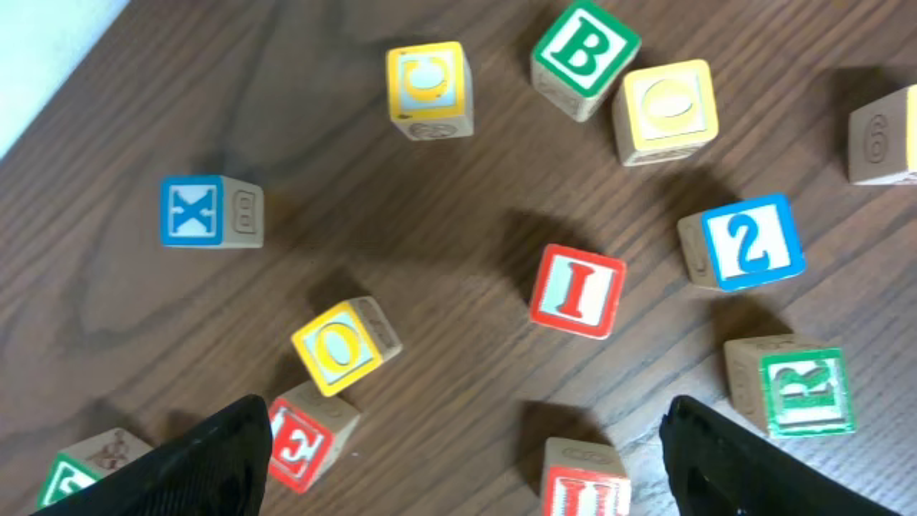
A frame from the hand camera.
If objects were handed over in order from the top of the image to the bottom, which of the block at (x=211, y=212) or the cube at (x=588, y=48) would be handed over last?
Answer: the block
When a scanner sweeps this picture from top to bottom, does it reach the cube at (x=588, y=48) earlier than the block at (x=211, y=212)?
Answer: yes
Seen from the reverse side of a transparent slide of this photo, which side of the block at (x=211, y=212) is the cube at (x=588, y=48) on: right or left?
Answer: left
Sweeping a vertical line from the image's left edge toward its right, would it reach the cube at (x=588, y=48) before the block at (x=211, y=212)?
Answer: no
